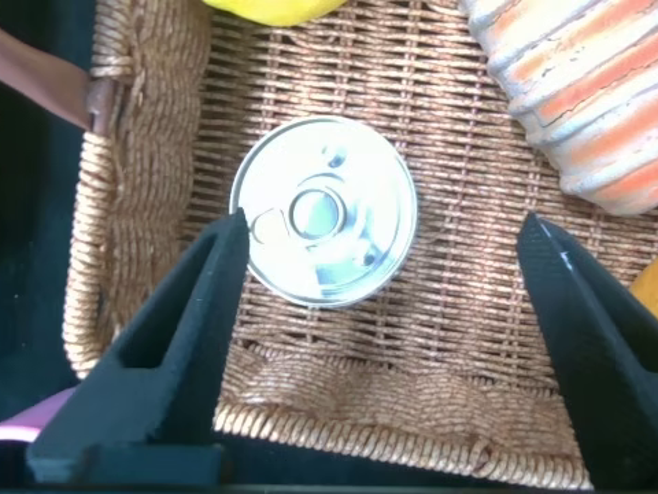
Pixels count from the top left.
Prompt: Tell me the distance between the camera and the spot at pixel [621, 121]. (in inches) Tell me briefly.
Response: Maybe 5.6in.

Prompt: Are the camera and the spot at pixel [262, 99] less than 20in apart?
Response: Yes

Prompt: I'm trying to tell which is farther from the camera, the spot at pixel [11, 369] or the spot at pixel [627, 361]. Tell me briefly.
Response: The spot at pixel [11, 369] is more distant.

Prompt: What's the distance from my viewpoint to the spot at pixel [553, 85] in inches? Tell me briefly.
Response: Roughly 5.9in from the viewpoint.

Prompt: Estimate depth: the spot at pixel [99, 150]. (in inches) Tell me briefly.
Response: 5.4in or so.

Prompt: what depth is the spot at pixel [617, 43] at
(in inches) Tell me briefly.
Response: Depth: 5.5in.

